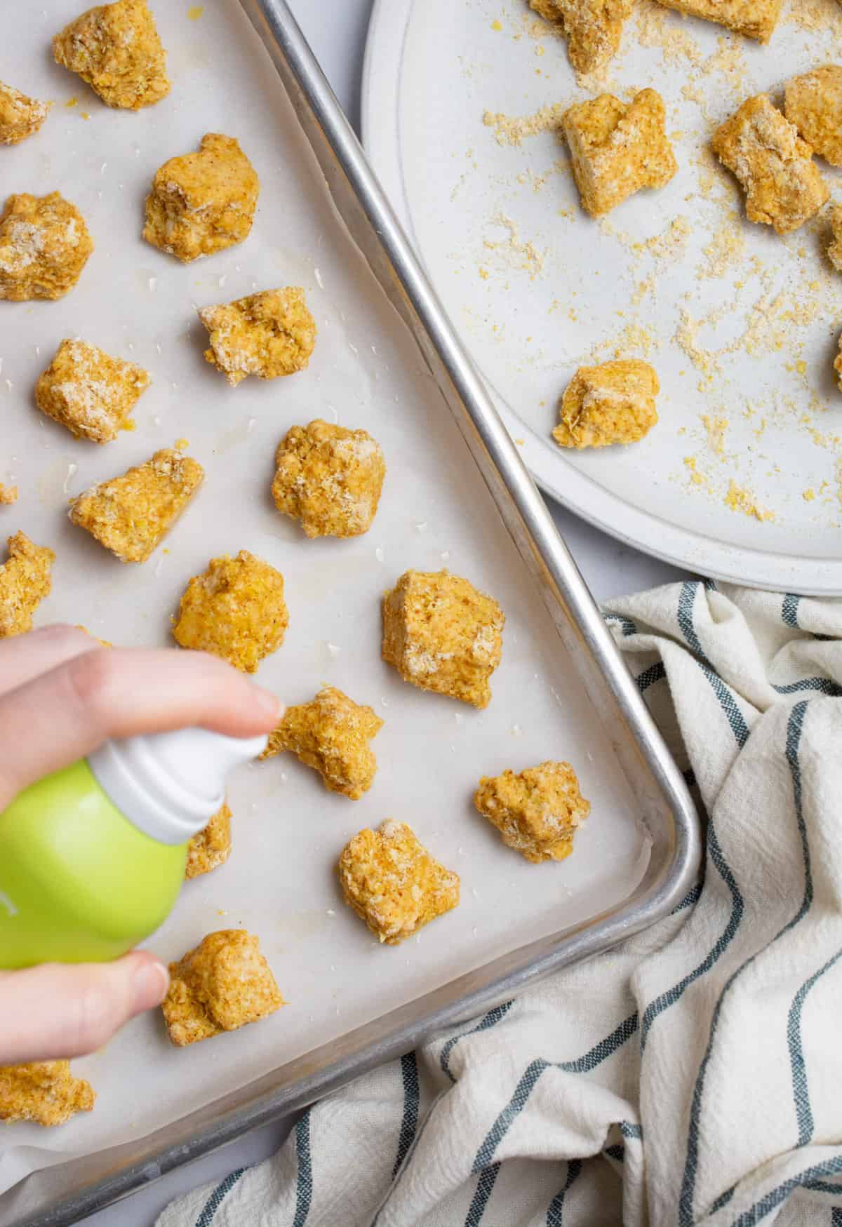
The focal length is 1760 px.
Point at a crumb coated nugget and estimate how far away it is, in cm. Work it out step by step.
Location: (770, 165)
Endpoints: (739, 108), (802, 224)
Size in pixels = √((802 - 739)² + (224 - 108)²) = 132 px
Physical size ≈ 3.6 cm
Distance = focal length × physical size / size in pixels = 1760 × 3.6 / 132 = 48.0 cm
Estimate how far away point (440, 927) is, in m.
0.464
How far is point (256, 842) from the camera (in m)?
0.463
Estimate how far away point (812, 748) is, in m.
0.451
